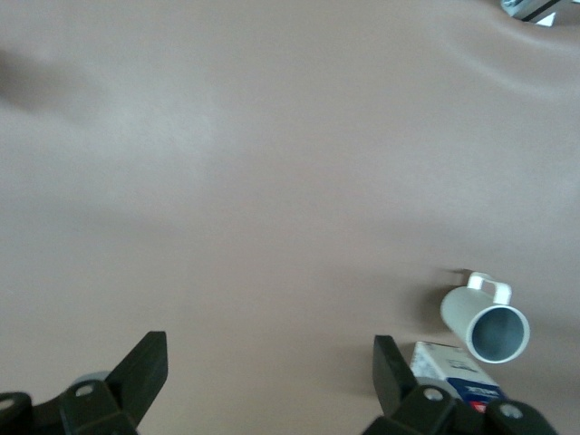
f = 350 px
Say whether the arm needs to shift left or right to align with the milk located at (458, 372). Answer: Right.
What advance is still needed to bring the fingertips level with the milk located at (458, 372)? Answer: 314 mm.
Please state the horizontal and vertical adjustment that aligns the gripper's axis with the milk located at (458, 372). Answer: Right: 243 mm, down: 179 mm.
